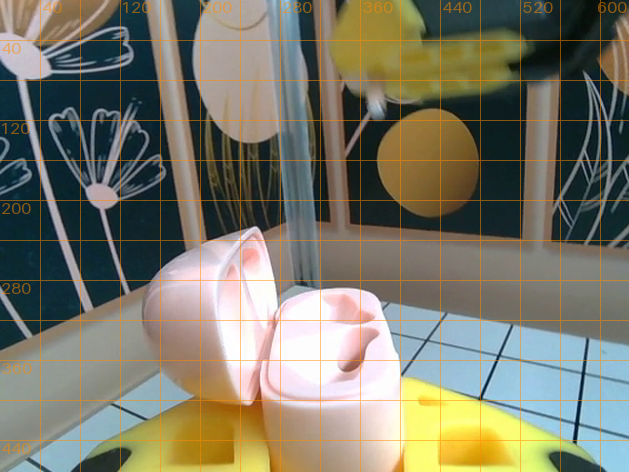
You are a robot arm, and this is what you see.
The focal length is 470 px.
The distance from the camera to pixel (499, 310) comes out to 0.766 m.
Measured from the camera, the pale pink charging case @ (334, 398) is 0.061 m away.
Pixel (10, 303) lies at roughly 0.512 m from the camera.
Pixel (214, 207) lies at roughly 0.753 m from the camera.
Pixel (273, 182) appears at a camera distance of 0.874 m.
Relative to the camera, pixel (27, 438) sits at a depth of 0.537 m.
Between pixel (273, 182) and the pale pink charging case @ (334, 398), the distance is 0.825 m.
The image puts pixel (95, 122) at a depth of 0.573 m.
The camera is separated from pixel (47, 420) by 0.556 m.
